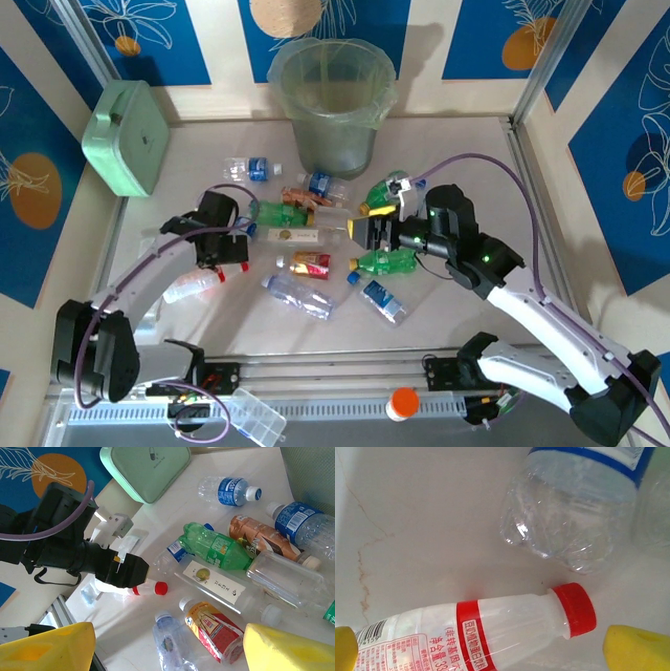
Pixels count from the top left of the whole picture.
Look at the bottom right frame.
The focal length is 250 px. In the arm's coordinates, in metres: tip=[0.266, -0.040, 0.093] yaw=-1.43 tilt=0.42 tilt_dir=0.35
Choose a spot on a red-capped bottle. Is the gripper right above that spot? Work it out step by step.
Red-capped bottle: at (480, 638)
Where the gripper would land: (486, 606)
Offset right in the picture: about -0.003 m
Offset up in the picture: about -0.014 m
Picture right, in the arm's axes = (cos(yaw), sin(yaw)) = (cos(-1.43), sin(-1.43)) = (0.140, -0.990)
Picture up, in the arm's axes = (-sin(yaw), cos(yaw)) = (0.990, 0.140)
Move = offset right * picture right + offset up * picture up = -0.003 * (0.140, -0.990) + (-0.014) * (0.990, 0.140) = (-0.014, 0.001) m
Goal = tip + move = (0.266, -0.040) + (-0.014, 0.001) = (0.252, -0.039) m
Length of the move = sqrt((-0.014)^2 + 0.001^2) = 0.014 m
Lined up (within 0.02 m)? 0.014 < 0.02, so yes
